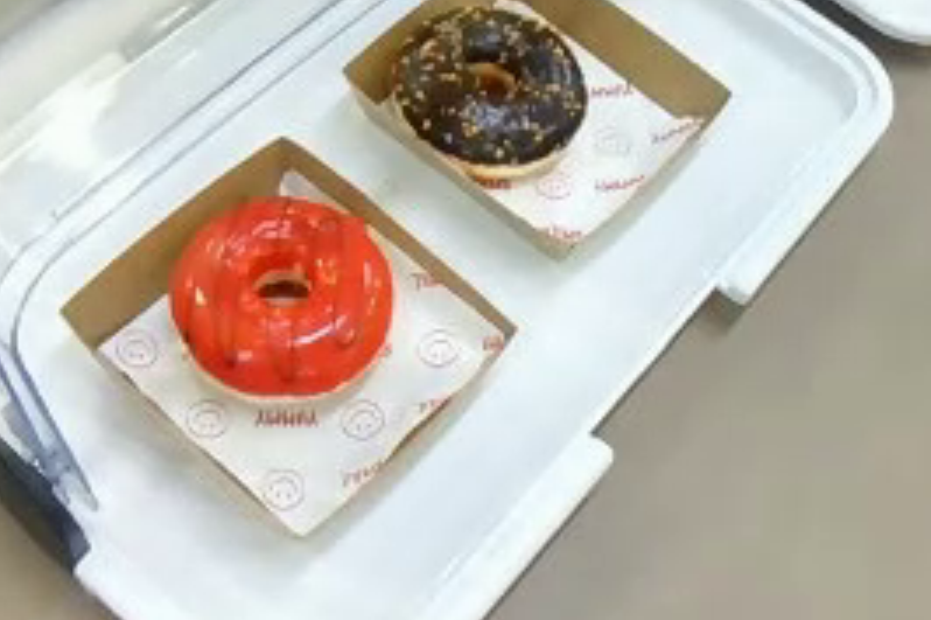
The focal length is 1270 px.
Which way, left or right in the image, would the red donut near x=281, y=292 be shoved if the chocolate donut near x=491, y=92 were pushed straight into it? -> Left
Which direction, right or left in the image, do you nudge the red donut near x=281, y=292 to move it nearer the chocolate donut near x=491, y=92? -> Right
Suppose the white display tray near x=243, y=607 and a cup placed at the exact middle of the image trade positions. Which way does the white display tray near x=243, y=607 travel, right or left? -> Right
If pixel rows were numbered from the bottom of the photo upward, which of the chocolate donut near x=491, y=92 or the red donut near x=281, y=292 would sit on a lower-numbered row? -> The red donut
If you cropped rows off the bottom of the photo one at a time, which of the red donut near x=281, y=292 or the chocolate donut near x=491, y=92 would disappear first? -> The red donut
